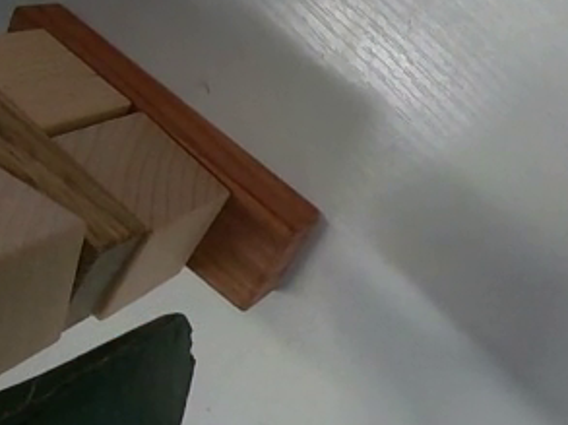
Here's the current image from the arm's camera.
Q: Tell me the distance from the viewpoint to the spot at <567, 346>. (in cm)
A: 17.1 centimeters
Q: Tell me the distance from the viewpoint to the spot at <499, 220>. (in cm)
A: 17.0 centimeters
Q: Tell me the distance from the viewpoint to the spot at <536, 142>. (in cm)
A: 16.1 centimeters
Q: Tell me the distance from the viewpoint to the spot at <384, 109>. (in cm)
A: 17.7 centimeters
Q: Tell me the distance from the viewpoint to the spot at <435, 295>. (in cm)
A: 18.5 centimeters
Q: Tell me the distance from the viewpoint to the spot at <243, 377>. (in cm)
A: 22.4 centimeters
